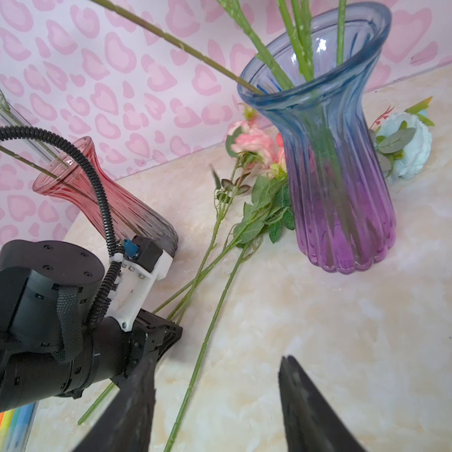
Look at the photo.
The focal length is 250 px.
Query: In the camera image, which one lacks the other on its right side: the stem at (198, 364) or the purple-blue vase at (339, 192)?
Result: the purple-blue vase
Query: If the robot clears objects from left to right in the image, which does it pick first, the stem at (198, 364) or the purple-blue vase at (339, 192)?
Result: the stem
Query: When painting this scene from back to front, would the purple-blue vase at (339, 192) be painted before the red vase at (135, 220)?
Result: no
